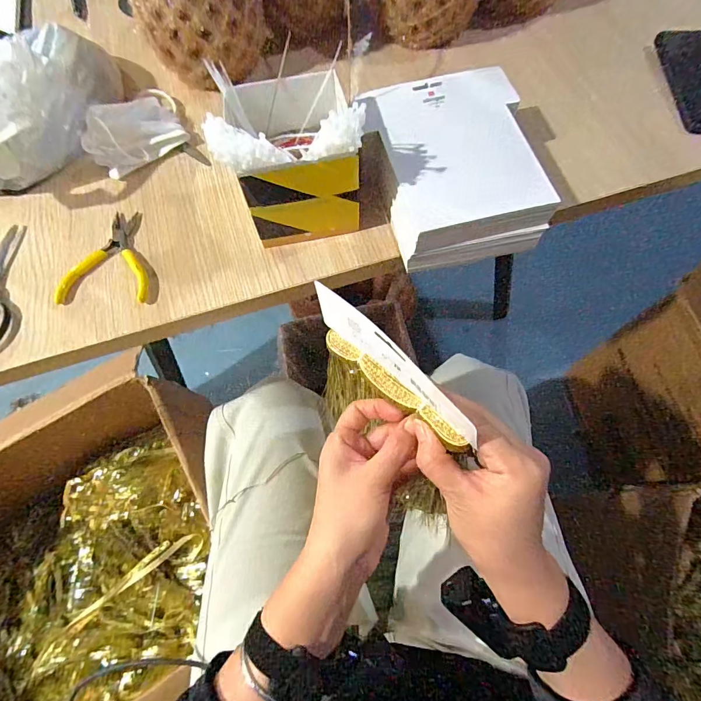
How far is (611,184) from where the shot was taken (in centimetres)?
42.5

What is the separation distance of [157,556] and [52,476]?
1.018ft

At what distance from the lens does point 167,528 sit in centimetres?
77.2

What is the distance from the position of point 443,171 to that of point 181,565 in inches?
31.13

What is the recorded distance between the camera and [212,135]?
0.307 metres

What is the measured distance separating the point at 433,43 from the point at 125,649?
1.039 m

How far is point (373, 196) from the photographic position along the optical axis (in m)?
0.411

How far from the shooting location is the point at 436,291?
3.928 feet

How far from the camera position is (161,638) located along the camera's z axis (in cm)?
71.3

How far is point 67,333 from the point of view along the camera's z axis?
15.10 inches

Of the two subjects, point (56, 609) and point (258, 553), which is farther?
point (56, 609)

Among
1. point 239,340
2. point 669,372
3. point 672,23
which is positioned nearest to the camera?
point 672,23

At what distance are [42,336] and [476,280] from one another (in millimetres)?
1009

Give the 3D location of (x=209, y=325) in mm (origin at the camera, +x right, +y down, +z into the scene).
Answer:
(-399, -70, 1136)

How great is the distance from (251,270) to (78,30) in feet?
1.615

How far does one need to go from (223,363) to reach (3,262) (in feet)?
2.528

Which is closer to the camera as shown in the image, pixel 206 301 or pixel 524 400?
pixel 206 301

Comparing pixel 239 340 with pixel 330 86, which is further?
pixel 239 340

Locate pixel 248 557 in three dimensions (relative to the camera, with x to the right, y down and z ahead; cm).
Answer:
(-11.7, 23.7, 46.1)

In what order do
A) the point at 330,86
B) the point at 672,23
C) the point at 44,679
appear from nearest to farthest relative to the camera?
1. the point at 330,86
2. the point at 672,23
3. the point at 44,679

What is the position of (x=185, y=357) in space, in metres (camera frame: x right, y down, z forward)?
(-0.459, 0.020, 1.123)

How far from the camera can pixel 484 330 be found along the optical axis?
1.236 metres

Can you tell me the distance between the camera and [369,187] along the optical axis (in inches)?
16.13
